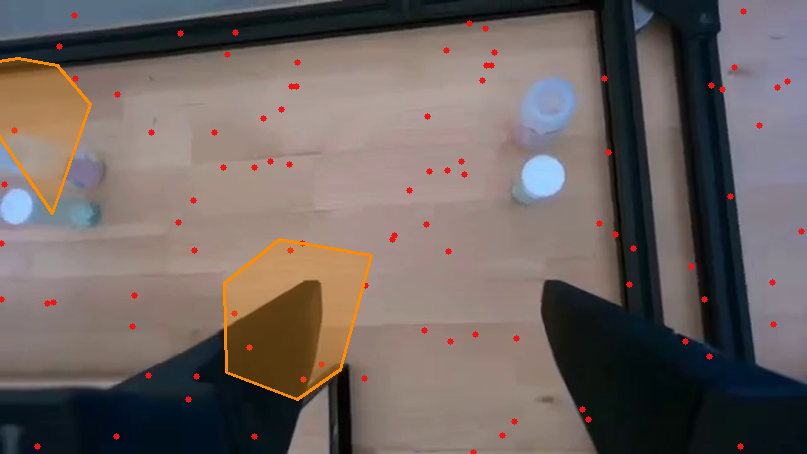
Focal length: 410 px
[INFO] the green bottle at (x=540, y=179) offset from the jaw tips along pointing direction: 15.5 centimetres
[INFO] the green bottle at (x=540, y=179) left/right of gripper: Right
